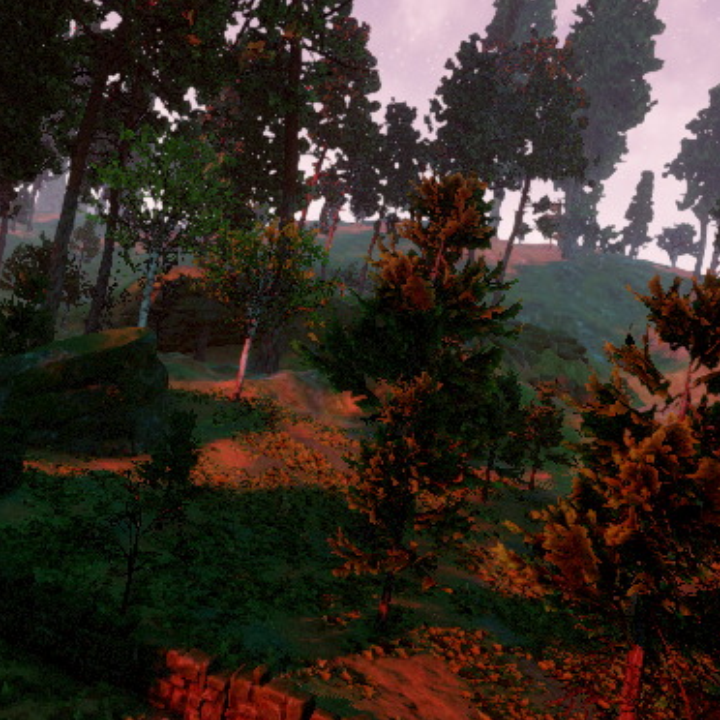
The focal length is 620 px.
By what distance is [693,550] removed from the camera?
10517mm

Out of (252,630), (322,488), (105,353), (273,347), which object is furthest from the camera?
(273,347)

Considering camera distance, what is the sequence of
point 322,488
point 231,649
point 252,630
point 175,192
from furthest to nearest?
point 175,192, point 322,488, point 252,630, point 231,649

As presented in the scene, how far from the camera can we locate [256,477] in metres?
26.2

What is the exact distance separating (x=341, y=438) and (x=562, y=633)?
48.8ft

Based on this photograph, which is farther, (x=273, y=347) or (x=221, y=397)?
(x=273, y=347)

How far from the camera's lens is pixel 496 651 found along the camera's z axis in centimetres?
1680

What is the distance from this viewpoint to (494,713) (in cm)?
1368

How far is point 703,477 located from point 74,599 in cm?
1077

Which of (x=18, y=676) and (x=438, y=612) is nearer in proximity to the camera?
(x=18, y=676)

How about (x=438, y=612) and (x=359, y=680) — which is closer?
(x=359, y=680)

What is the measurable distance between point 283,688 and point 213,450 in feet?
58.2

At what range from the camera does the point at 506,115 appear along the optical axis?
74.1 meters

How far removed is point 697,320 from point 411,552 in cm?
792

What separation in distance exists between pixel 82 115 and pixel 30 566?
35508 mm

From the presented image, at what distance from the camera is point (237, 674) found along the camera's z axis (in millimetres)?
10676

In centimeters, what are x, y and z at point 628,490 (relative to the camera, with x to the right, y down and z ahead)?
(390, 183, 995)

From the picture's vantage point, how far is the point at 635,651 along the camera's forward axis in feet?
35.9

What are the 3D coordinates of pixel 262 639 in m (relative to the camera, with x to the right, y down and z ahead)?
(-2.16, 5.81, 14.01)

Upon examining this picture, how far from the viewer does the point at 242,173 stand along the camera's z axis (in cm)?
5091

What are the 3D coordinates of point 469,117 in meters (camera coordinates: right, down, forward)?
(11.85, -26.93, 66.20)

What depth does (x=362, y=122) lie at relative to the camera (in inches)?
2578

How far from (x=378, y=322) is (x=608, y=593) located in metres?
50.3
